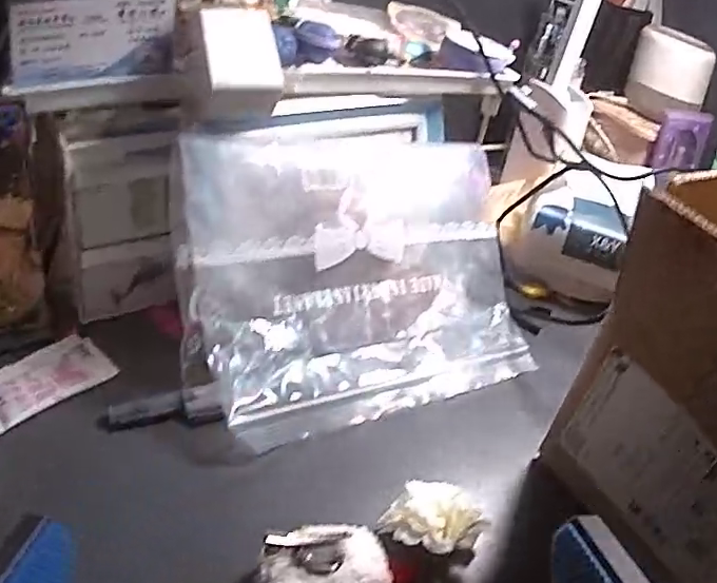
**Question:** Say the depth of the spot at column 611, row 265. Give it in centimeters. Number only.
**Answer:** 48.1

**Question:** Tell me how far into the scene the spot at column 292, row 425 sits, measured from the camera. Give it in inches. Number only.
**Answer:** 13.7

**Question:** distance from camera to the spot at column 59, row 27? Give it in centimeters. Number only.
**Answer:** 30.6

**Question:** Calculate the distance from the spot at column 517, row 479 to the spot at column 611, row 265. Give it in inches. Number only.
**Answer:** 8.3

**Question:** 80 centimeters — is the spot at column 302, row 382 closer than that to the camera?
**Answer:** Yes.

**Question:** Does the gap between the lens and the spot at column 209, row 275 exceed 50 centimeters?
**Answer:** No.

